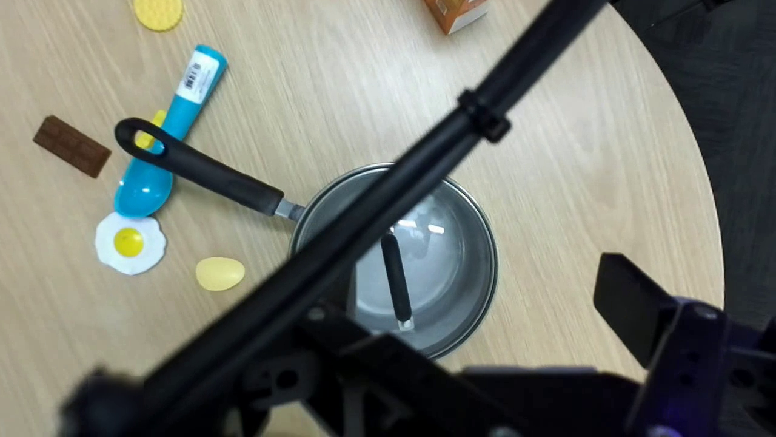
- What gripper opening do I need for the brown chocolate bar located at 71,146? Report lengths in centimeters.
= 3.2
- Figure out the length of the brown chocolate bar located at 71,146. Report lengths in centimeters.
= 6.9
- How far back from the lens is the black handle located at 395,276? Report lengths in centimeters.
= 32.5
